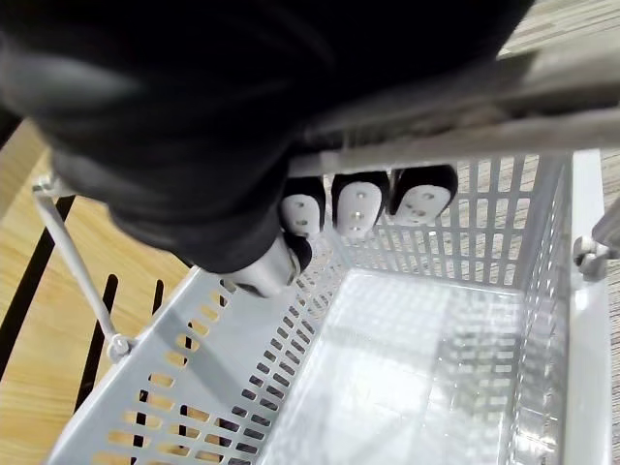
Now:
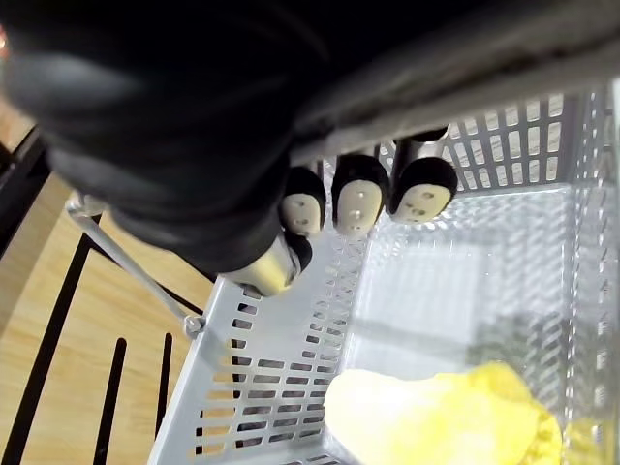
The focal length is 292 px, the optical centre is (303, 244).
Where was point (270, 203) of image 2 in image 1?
on the gripper
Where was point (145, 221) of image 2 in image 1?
on the gripper
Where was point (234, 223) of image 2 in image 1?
on the gripper
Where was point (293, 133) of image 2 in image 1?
on the gripper
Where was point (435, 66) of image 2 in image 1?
on the gripper
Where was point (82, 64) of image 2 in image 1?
on the gripper
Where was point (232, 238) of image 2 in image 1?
on the gripper
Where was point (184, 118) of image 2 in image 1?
on the gripper
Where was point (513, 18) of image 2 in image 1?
on the gripper
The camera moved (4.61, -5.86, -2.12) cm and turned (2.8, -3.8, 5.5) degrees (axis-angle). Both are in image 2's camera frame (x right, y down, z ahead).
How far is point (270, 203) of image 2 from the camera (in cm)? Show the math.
In image 1: it moves with the camera, so can't triangulate
Estimated depth ≈ 7.1 cm
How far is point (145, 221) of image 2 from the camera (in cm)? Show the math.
In image 1: it moves with the camera, so can't triangulate
Estimated depth ≈ 6.5 cm
